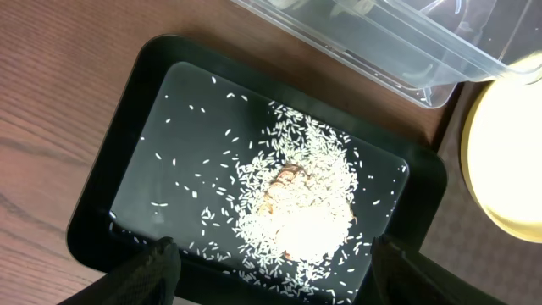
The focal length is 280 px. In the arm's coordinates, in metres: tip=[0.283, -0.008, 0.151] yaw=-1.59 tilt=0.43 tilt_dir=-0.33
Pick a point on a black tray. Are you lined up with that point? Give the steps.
Black tray: pixel (175, 68)
Where the gripper would land: (247, 181)
Error right in the picture ≈ -0.063 m
Error up in the picture ≈ 0.100 m
Picture right, in the arm's axes = (cos(yaw), sin(yaw)) = (cos(-1.59), sin(-1.59)) = (-0.019, -1.000)
Picture up, in the arm's axes = (-sin(yaw), cos(yaw)) = (1.000, -0.019)
Move = error right × picture right + error up × picture up = -0.063 × (-0.019, -1.000) + 0.100 × (1.000, -0.019) = (0.101, 0.061) m
Goal = tip + move = (0.283, -0.008) + (0.101, 0.061) = (0.384, 0.053) m
Distance to move = √(0.101² + 0.061²) = 0.118 m
Lined up (within 0.02 m)? 0.118 ≥ 0.02, so no
